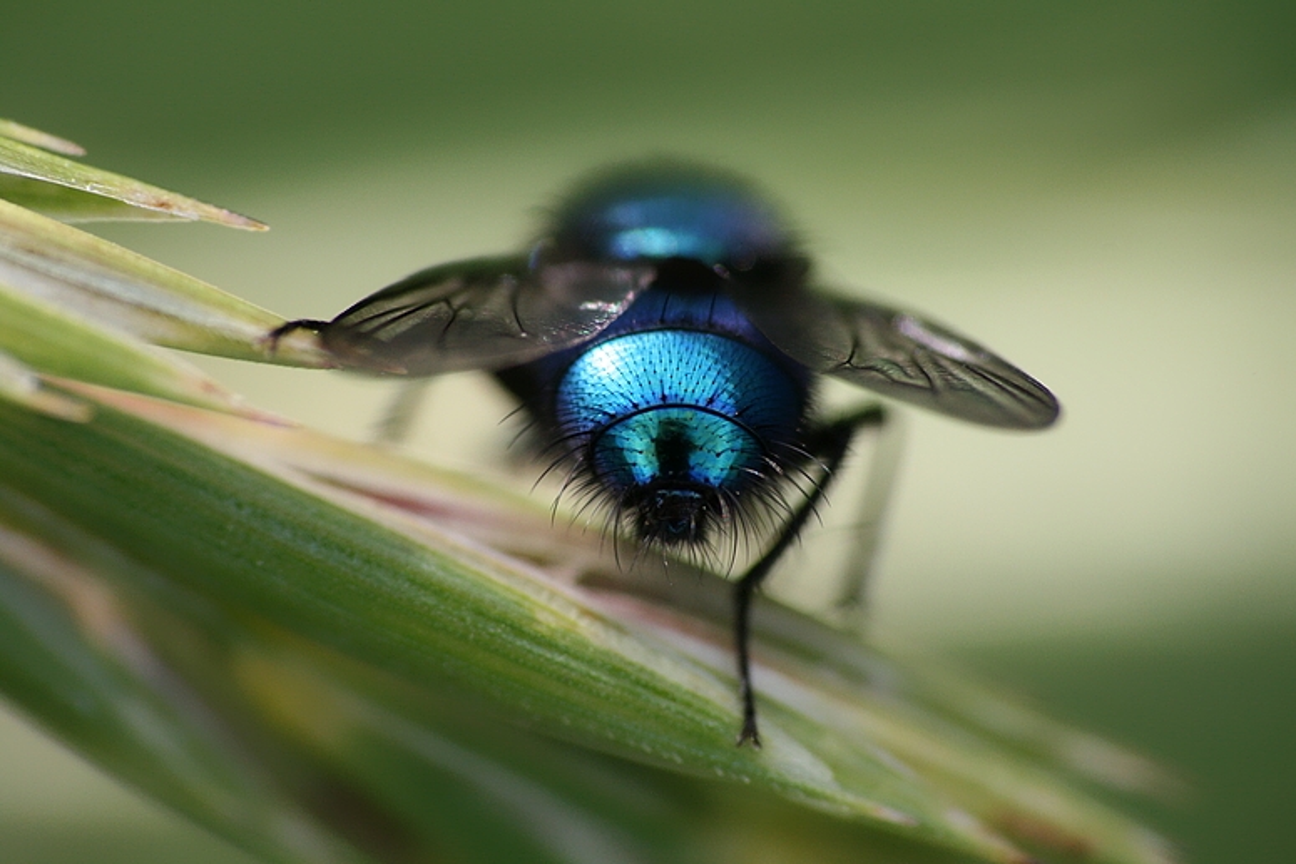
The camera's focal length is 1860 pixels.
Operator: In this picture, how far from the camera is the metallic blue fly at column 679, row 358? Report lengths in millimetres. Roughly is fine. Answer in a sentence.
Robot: In this image, the depth of the metallic blue fly at column 679, row 358 is roughly 30 millimetres.
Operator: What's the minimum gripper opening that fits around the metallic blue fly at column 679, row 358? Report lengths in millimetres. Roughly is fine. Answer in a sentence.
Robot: The real-world width of the metallic blue fly at column 679, row 358 is close to 13 millimetres.
